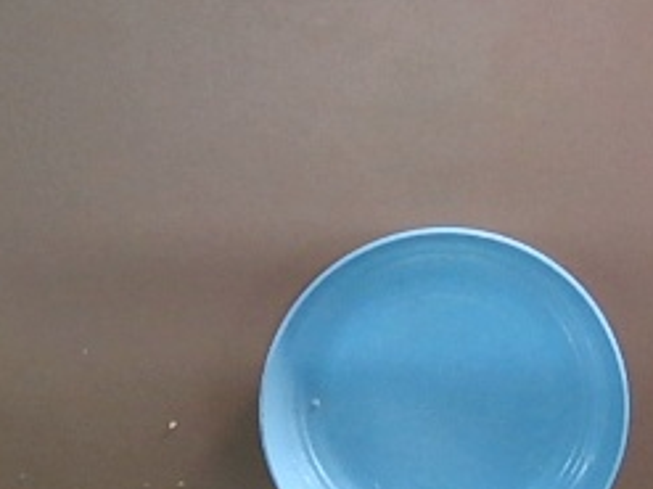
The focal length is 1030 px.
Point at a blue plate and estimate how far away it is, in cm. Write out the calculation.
Location: (448, 374)
Endpoints: (260, 408), (627, 408)
Size in the image = 627 - 260 = 367 px
True size ≈ 19.8 cm
Depth = focal length × true size / size in the image = 1030 × 19.8 / 367 = 55.6 cm
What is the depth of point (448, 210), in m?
0.571
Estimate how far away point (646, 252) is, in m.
0.578
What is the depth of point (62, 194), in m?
0.560
